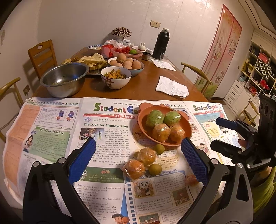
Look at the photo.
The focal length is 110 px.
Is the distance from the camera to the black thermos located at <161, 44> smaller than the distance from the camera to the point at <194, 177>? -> Nope
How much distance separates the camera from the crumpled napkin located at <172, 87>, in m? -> Estimated at 0.485 metres.
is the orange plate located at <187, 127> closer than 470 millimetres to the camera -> Yep
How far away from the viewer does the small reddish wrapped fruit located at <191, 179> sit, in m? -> It's roughly 0.169 metres from the lens.
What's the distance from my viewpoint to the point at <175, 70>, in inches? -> 28.4 inches.
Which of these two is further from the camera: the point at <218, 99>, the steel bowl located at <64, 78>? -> The point at <218, 99> lies farther out.
